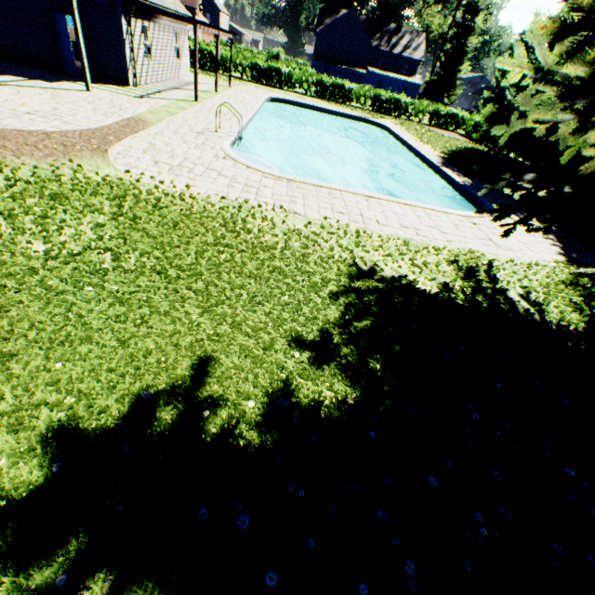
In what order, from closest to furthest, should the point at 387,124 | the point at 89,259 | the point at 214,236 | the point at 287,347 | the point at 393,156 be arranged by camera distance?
the point at 287,347 < the point at 89,259 < the point at 214,236 < the point at 393,156 < the point at 387,124

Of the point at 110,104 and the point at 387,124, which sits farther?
the point at 387,124

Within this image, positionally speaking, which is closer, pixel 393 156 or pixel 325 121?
pixel 393 156

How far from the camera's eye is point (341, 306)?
4590 millimetres

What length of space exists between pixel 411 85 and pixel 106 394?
70.3m

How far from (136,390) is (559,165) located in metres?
27.6

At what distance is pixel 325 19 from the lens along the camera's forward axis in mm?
55281

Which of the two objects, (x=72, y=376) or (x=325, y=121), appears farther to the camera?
(x=325, y=121)

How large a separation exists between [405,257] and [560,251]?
5.95 m

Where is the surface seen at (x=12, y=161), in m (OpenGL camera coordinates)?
(-5.91, 2.82, -6.17)

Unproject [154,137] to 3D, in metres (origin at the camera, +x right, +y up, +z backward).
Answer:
(-4.50, 5.06, -9.39)

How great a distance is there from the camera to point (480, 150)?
23.9 metres

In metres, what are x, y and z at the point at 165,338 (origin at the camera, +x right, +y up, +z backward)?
(-1.54, -0.48, -3.45)

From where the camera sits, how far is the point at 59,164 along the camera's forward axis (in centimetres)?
653

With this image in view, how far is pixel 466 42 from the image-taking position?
48.1 metres

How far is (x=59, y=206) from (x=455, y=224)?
951cm

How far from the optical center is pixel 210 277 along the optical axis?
14.6ft

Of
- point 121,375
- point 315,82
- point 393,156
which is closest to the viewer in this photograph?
point 121,375

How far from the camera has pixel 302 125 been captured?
2550 centimetres

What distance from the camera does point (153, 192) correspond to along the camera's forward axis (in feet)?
20.6

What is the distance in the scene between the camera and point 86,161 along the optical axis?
22.8 feet

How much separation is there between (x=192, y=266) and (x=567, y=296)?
25.3ft

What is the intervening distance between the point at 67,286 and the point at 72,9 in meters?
13.5
